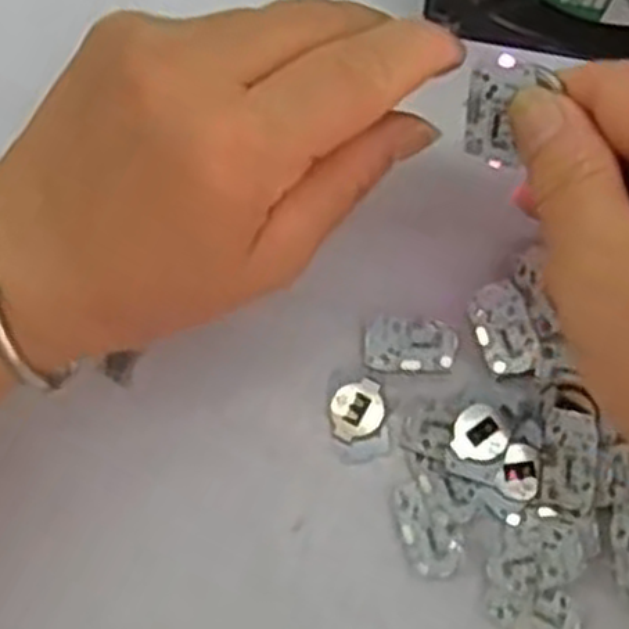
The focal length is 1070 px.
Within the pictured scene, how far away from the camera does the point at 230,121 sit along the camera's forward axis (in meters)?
0.236

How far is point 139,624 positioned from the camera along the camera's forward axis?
0.341m

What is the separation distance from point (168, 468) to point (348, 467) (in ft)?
0.188

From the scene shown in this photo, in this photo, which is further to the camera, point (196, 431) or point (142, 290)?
point (196, 431)

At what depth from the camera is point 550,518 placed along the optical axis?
33.3cm

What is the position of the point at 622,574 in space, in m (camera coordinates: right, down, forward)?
(0.096, 0.080, 0.330)

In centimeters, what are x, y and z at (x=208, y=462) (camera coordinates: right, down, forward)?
(-3.3, 4.7, 34.7)

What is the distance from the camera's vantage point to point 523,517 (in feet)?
1.093

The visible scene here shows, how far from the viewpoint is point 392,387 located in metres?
0.346

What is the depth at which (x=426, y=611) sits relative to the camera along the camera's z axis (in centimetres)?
33.3

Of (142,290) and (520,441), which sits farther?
(520,441)

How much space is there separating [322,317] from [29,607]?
126 mm

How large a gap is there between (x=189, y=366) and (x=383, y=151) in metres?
0.114

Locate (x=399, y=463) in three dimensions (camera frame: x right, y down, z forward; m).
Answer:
(0.027, 0.047, 0.341)

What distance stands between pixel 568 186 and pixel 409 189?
3.91 inches

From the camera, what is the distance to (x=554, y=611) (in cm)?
32.8

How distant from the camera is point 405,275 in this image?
13.66 inches

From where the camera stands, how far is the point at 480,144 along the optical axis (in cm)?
28.1

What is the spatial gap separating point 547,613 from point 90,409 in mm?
157
